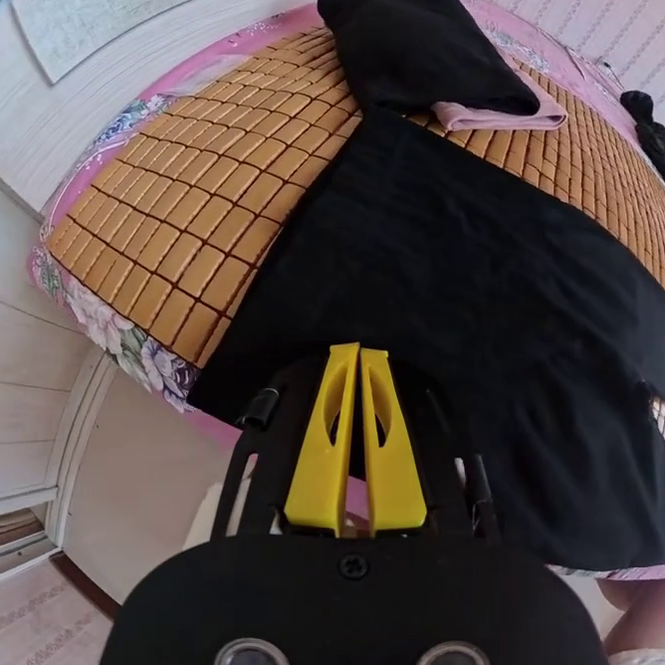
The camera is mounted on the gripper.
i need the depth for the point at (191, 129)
~22.2 cm
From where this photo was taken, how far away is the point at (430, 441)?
~7.5 cm
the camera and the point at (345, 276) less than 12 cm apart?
No
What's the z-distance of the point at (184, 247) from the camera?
~19.0 cm
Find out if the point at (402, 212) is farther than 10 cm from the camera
Yes
